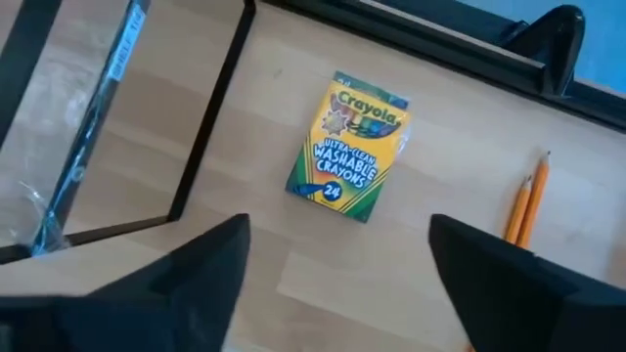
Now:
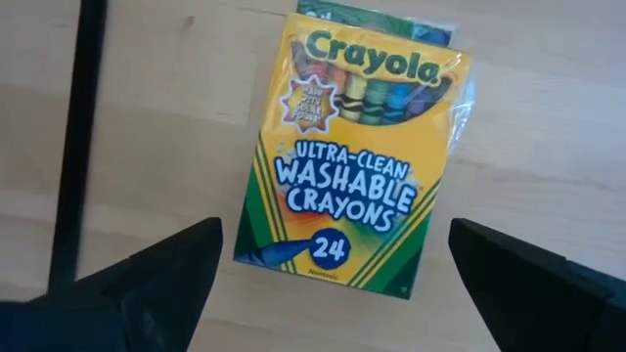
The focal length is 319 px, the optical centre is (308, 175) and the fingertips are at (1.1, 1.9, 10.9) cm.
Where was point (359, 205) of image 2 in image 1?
[349, 173]
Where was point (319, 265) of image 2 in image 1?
[326, 198]
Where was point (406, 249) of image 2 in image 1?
[368, 198]
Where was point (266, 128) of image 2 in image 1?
[313, 129]
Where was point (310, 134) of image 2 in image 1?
[332, 136]
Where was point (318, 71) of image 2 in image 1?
[341, 109]
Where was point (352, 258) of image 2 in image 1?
[342, 198]
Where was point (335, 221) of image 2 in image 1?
[336, 178]
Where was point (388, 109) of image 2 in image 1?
[370, 131]
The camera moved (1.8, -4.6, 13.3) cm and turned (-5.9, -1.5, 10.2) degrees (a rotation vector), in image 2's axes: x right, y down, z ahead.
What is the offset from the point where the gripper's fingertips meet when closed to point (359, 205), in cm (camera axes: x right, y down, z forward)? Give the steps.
In image 1: (349, 173)
Lens distortion: small
Without the rotation = (349, 173) rotated by (5.9, 1.5, -10.2) degrees = (354, 132)
Parallax in y = 132 − 205 = -73 px
Pixels from centre = 132 − 175 = -43 px
Depth = (focal length × move down − pixels from centre × move ahead) ÷ parallax = (319 × (-4.6) − (-43) × 13.3) ÷ (-73) = (-1467.4 − (-571.9)) ÷ (-73) = -895.5 ÷ (-73) = 12.3 cm
Right of the camera = (x − centre x) × depth ÷ focal length = (359 − 308) × 12.3 ÷ 319 = 2.0 cm
Down from the camera = (y − centre y) × depth ÷ focal length = (205 − 175) × 12.3 ÷ 319 = 1.2 cm
Offset = (right, down, depth) − fingertips = (2.0, 1.2, 12.3) − (1.1, 1.9, 10.9) = (0.9, -0.7, 1.4) cm
Between the fingers? no
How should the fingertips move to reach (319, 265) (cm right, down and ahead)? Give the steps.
In image 1: (326, 198)
Lens distortion: small
Without the rotation = (326, 198) rotated by (5.9, 1.5, -10.2) degrees = (335, 161)
Parallax in y = 161 − 265 = -104 px
Pixels from centre = 161 − 175 = -14 px
Depth = (focal length × move down − pixels from centre × move ahead) ÷ parallax = (319 × (-4.6) − (-14) × 13.3) ÷ (-104) = (-1467.4 − (-186.2)) ÷ (-104) = -1281.2 ÷ (-104) = 12.3 cm
Right of the camera = (x − centre x) × depth ÷ focal length = (319 − 308) × 12.3 ÷ 319 = 0.4 cm
Down from the camera = (y − centre y) × depth ÷ focal length = (265 − 175) × 12.3 ÷ 319 = 3.5 cm
Offset = (right, down, depth) − fingertips = (0.4, 3.5, 12.3) − (1.1, 1.9, 10.9) = (-0.7, 1.6, 1.4) cm
Between the fingers? no
